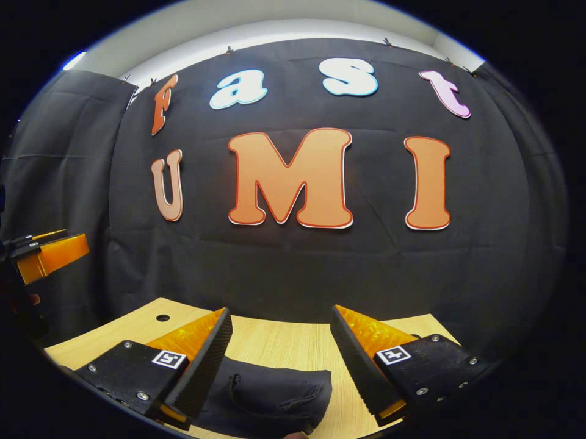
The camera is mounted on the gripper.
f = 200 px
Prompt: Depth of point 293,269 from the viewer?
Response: approx. 54.3 cm

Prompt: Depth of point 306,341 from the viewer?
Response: approx. 46.2 cm

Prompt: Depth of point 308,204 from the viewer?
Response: approx. 50.7 cm

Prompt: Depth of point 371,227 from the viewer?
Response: approx. 48.9 cm

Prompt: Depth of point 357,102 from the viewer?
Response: approx. 45.4 cm

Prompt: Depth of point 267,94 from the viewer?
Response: approx. 49.2 cm

